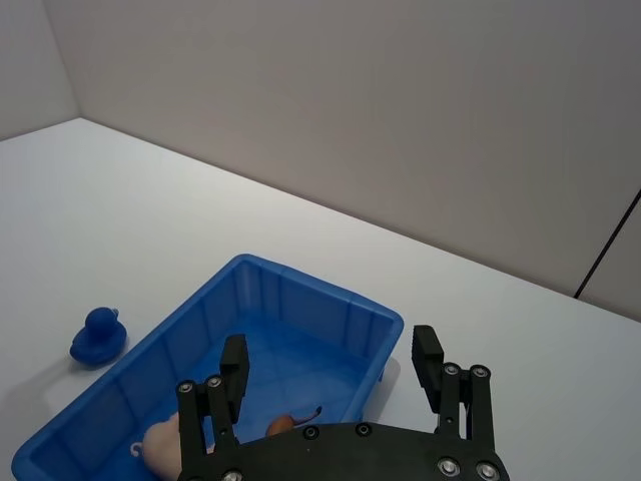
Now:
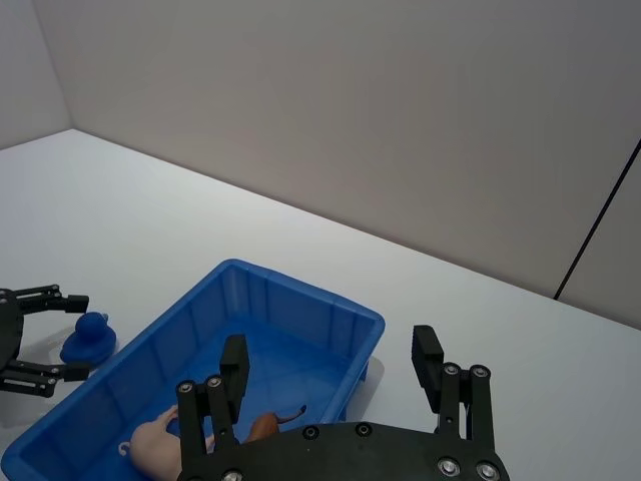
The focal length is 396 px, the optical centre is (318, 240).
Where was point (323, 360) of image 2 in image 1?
[337, 359]
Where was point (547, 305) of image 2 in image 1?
[566, 303]
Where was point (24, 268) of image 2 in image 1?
[32, 260]
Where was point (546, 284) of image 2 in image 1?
[566, 282]
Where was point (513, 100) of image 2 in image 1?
[538, 91]
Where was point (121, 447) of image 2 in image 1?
[133, 448]
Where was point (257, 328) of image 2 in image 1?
[270, 325]
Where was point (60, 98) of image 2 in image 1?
[67, 87]
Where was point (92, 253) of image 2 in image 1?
[101, 246]
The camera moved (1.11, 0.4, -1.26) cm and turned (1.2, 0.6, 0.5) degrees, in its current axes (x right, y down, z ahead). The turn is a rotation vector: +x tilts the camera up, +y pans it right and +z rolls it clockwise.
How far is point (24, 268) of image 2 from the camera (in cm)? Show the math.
Match in image 1: (32, 260)
Lens distortion: small
Corrected for the turn = (32, 260) rotated by (-1.2, -0.6, -0.5) degrees = (25, 271)
Shift in y = 271 − 268 = 3 px, too small to triangulate
Depth by eye ≈ 49.9 cm
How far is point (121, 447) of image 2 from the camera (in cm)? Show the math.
Match in image 1: (133, 448)
Lens distortion: small
Corrected for the turn = (133, 448) rotated by (-1.2, -0.6, -0.5) degrees = (128, 461)
Shift in y = 461 − 447 = 14 px
Pixels from centre = 461 − 240 = 221 px
Depth = (focal length × move down − pixels from centre × move ahead) ÷ shift = (396 × 0.4 − 221 × (-1.26)) ÷ 14 = (158.4 − (-278.46)) ÷ 14 = 436.86 ÷ 14 = 31.2 cm
